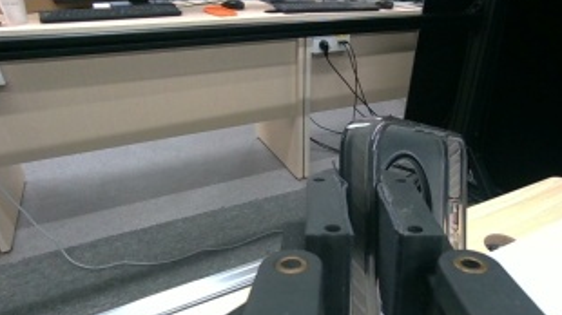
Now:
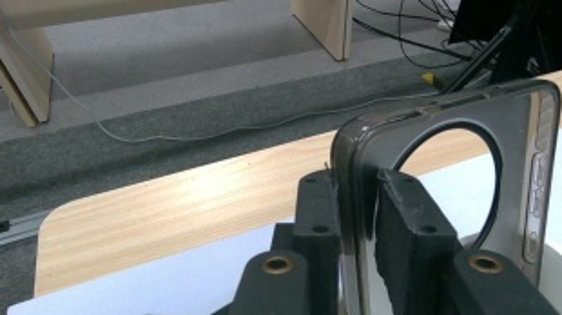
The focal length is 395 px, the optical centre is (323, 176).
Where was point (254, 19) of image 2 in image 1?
[222, 142]
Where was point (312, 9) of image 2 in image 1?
[274, 133]
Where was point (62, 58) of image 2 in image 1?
[33, 186]
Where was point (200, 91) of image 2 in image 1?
[167, 213]
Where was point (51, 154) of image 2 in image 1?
[9, 286]
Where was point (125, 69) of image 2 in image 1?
[95, 195]
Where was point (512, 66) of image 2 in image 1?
hidden
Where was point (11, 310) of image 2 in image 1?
out of view
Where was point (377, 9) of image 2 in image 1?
[333, 130]
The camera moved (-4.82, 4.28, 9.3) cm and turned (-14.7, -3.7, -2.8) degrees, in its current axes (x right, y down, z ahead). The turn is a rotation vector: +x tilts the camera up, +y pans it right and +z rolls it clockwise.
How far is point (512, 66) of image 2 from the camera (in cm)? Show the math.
In image 1: hidden, so can't triangulate
Estimated depth ≈ 143.6 cm
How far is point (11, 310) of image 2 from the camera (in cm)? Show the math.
In image 1: out of view, so can't triangulate
Estimated depth ≈ 22.3 cm
